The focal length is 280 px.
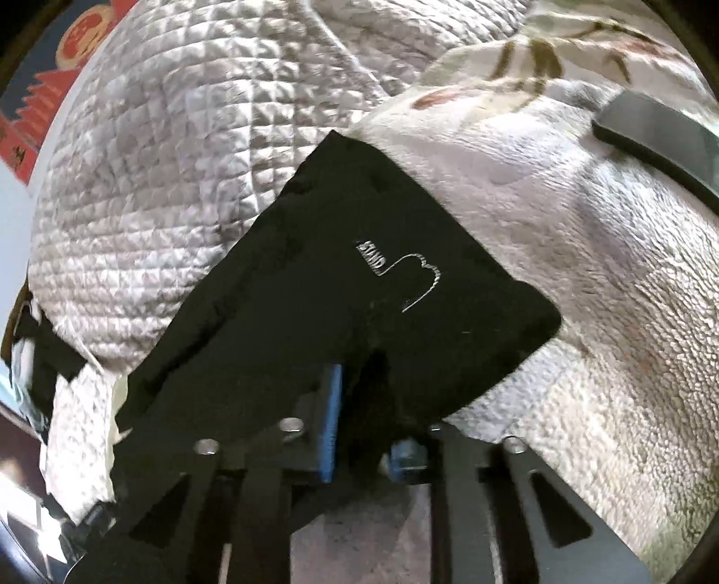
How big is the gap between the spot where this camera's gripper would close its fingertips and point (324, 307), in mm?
46

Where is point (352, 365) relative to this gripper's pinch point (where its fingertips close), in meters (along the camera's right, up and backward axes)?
(-0.003, 0.008, 0.009)

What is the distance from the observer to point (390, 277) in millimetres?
136

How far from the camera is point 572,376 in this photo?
73 mm

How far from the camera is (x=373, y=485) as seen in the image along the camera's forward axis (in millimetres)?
90

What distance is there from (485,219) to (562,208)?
4.3 centimetres

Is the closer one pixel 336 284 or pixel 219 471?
pixel 219 471

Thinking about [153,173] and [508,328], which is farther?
[153,173]

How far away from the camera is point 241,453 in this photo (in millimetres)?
64

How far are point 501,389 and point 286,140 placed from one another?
15.35 inches

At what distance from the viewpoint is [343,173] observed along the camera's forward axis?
8.94 inches

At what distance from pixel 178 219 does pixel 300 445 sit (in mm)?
419

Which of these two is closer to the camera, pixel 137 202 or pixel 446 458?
pixel 446 458

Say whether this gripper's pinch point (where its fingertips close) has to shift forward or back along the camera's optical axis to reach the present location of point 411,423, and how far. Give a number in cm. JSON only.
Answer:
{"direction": "back", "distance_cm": 4.4}

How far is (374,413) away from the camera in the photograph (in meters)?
0.100

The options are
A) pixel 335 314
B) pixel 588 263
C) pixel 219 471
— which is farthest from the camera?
pixel 335 314

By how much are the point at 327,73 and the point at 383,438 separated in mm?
415

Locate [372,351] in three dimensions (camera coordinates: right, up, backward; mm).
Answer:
(7, -21, -116)

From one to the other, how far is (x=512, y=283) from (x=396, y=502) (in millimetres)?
99

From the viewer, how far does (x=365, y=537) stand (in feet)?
0.263

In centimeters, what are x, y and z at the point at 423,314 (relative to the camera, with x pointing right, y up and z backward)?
(2.8, -0.5, -11.3)

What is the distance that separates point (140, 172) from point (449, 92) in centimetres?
43.6

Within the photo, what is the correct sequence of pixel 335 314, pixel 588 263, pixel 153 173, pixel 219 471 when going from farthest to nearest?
pixel 153 173 > pixel 335 314 > pixel 588 263 > pixel 219 471

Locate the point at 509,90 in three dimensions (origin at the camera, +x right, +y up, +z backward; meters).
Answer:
(0.135, 0.187, -0.162)

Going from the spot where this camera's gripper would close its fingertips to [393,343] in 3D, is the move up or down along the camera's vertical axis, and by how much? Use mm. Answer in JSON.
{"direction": "up", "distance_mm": 19}

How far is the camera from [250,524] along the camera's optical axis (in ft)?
0.133

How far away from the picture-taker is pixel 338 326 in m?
0.139
